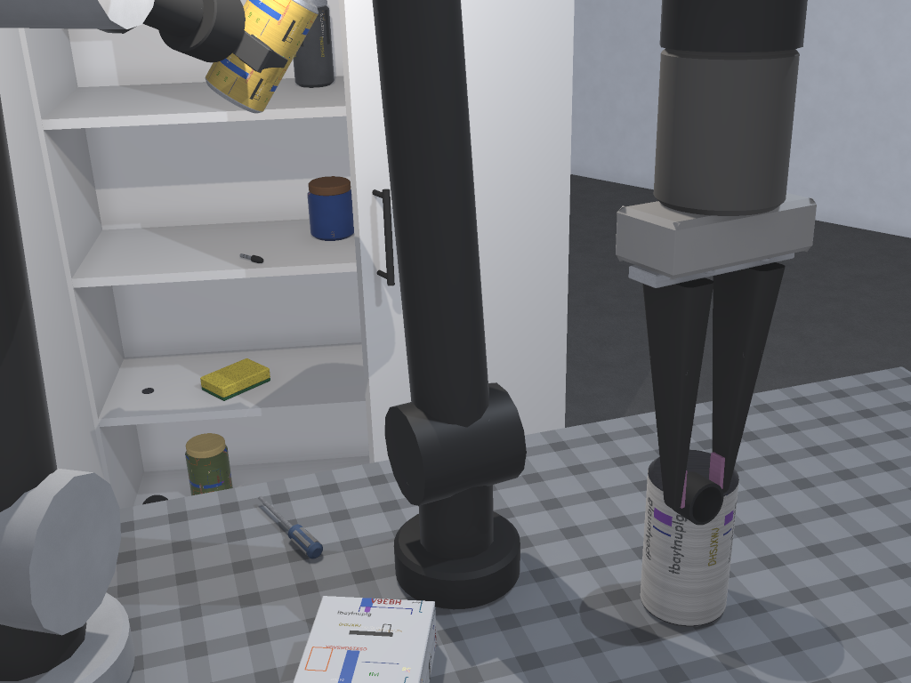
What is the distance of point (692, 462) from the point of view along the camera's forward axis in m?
0.79

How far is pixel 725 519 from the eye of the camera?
2.517 feet

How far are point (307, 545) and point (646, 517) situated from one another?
286 mm

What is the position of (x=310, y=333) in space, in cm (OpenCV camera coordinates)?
(-28.3, -1.7, 207.2)

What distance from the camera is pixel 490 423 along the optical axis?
31.28 inches

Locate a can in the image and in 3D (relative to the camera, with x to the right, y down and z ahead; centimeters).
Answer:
(686, 553), at (16.9, 15.5, 77.3)

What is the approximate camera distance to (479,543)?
2.733 ft

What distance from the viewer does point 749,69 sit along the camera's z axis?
432 millimetres

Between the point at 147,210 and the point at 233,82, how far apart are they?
96.0cm

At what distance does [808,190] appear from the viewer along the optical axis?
11.602 ft

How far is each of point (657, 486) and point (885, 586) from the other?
9.00 inches

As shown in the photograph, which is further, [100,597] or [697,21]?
[100,597]

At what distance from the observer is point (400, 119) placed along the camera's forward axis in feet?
2.36

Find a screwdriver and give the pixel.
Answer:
(298, 534)

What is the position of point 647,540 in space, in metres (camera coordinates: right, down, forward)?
(0.145, 0.150, 0.798)

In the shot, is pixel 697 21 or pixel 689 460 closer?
pixel 697 21

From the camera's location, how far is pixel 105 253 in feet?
5.99

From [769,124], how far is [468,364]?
370mm

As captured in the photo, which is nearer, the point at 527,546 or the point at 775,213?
the point at 775,213
